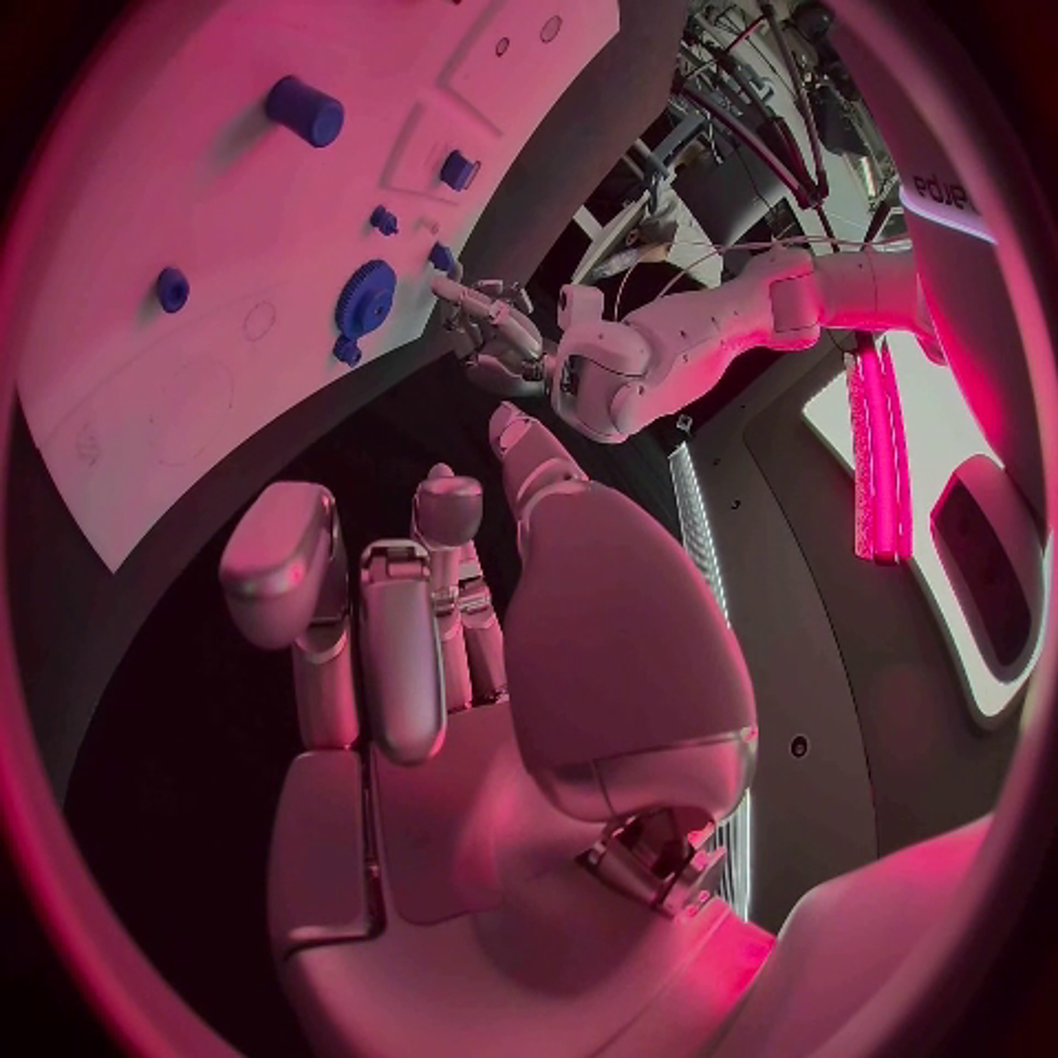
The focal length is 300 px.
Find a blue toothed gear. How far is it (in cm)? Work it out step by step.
Position in the image: (364, 303)
Edges: (346, 339), (384, 264)
Apparent size = √((384 − 346)² + (339 − 264)²) = 84 px
Real size ≈ 5.8 cm
Depth = focal length × real size ÷ apparent size = 300 × 5.8 ÷ 84 = 20.7 cm
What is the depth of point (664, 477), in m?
2.630
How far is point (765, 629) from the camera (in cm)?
123.2
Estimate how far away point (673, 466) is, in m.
2.894
